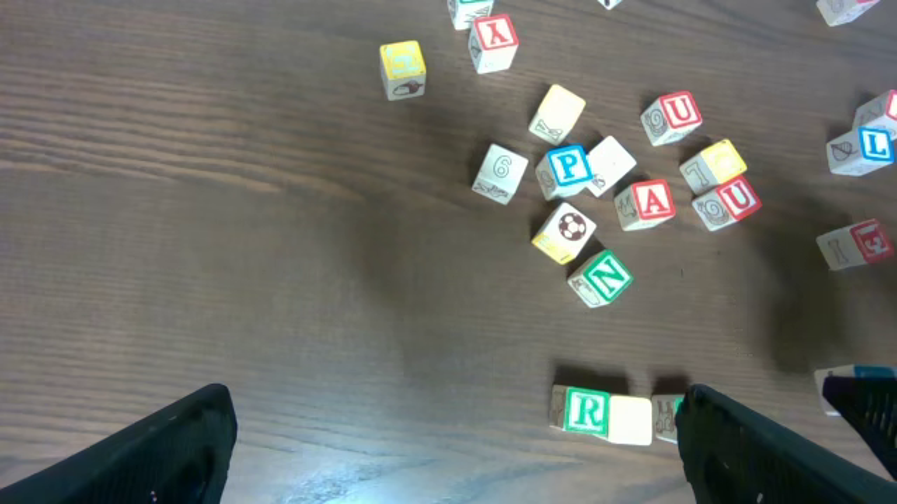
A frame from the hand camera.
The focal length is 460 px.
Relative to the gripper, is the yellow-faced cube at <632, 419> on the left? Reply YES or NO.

NO

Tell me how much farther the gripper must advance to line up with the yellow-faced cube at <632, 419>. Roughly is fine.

Close to 15 cm.

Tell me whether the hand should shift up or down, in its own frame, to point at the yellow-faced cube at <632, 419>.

It's down.

